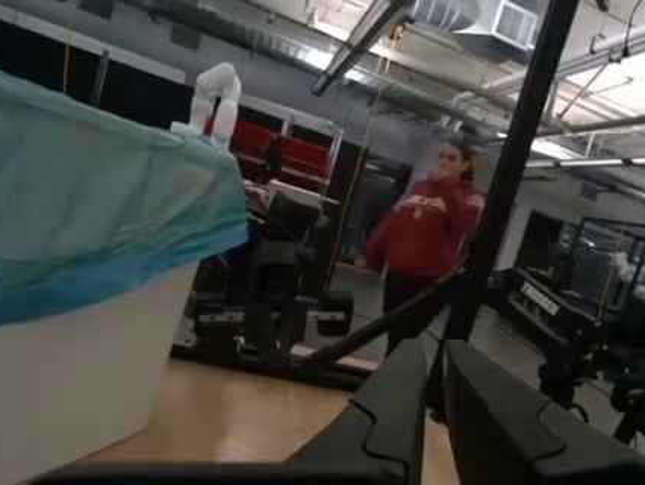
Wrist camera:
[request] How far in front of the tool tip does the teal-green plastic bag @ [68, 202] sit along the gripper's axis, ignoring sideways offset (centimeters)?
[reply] About 24.2 centimeters
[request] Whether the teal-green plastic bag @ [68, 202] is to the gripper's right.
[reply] No
